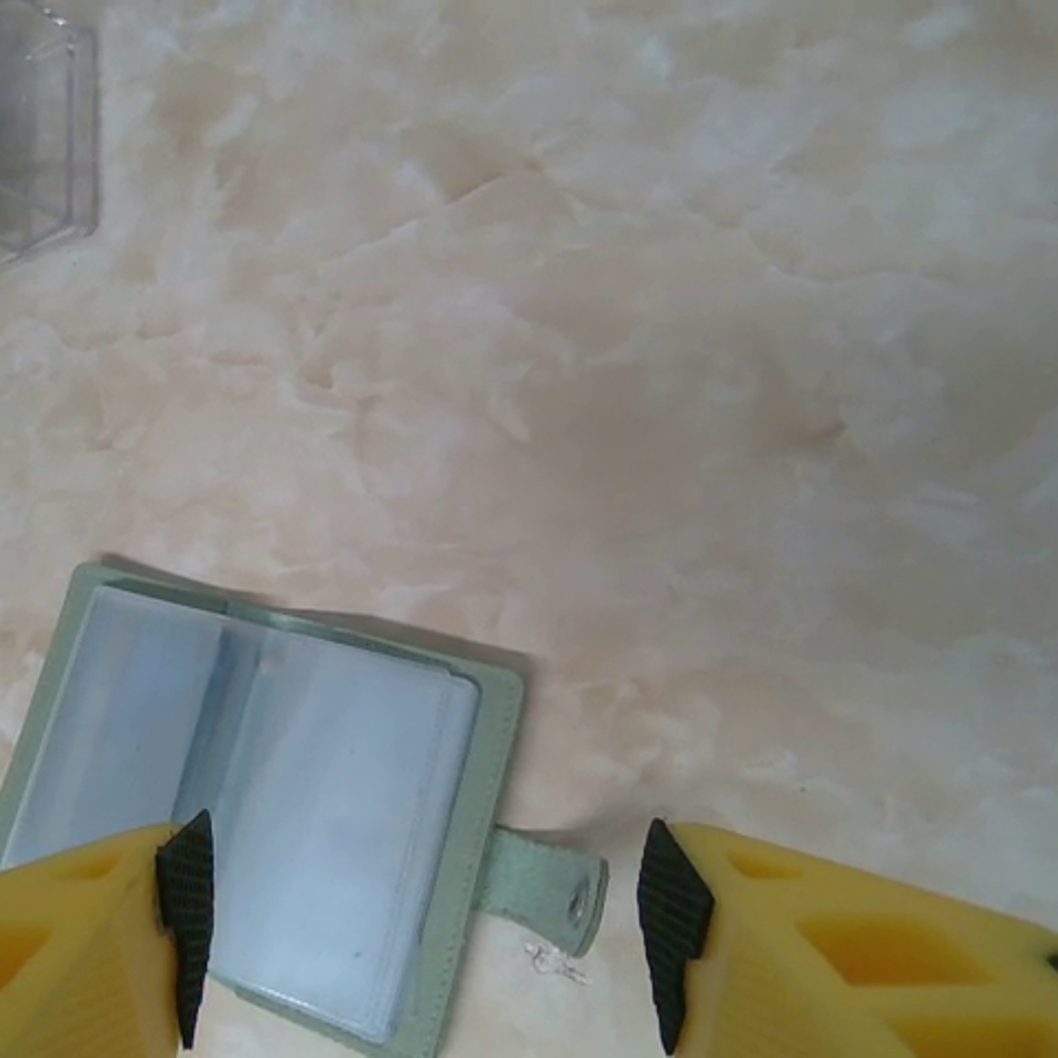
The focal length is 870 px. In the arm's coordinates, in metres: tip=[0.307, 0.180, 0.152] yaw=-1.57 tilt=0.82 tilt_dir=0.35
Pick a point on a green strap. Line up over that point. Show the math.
Green strap: at (543, 887)
Spot straight below the gripper: (614, 836)
Gap right in the picture ≈ -0.018 m
Gap up in the picture ≈ -0.013 m
Picture right, in the arm's axes = (cos(yaw), sin(yaw)) = (cos(-1.57), sin(-1.57)) = (0.001, -1.000)
Picture up, in the arm's axes = (-sin(yaw), cos(yaw)) = (1.000, 0.001)
Move = gap right × picture right + gap up × picture up = -0.018 × (0.001, -1.000) + (-0.013) × (1.000, 0.001) = (-0.013, 0.018) m
Goal = tip + move = (0.307, 0.180) + (-0.013, 0.018) = (0.294, 0.198) m
Distance to move = √((-0.013)² + 0.018²) = 0.022 m
Lined up before moving (within 0.02 m)? 0.022 ≥ 0.02, so no
